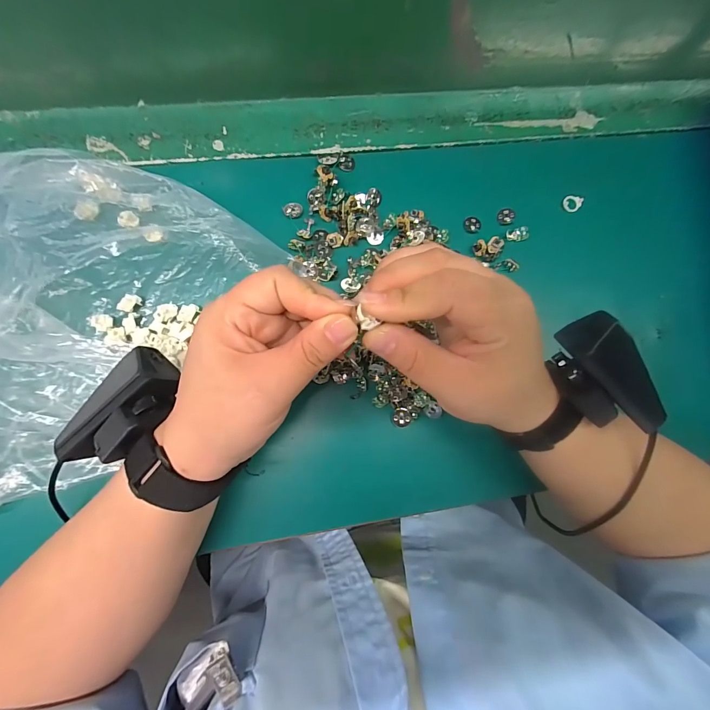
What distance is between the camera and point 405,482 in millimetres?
401

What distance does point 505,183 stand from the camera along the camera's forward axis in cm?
31.7

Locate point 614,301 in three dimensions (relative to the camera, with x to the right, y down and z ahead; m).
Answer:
(0.232, -0.048, 0.319)

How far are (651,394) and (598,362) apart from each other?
1.64 inches

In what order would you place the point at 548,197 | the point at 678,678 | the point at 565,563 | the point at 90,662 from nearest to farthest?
the point at 678,678 → the point at 90,662 → the point at 565,563 → the point at 548,197

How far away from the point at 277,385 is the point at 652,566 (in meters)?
0.284

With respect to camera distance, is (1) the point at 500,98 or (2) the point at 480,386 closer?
(2) the point at 480,386

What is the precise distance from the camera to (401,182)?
0.309 meters

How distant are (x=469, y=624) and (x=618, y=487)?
0.416 feet

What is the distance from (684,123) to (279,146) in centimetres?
37.9

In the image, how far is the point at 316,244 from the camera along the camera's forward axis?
290mm

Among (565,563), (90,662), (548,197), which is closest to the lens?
(90,662)

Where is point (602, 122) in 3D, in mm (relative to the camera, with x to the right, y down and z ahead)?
(226, -213, 326)

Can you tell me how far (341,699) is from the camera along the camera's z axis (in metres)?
0.184

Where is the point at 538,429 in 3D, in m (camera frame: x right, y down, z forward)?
(0.107, 0.043, 0.208)

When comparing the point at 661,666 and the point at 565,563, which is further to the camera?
the point at 565,563

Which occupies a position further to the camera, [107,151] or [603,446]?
[107,151]

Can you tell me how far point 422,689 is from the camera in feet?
0.613

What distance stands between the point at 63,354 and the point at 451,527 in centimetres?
33.1

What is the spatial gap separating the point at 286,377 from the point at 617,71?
0.435 meters

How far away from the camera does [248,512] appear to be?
35.9 centimetres

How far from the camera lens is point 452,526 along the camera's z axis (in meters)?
0.322

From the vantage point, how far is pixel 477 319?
0.159 metres
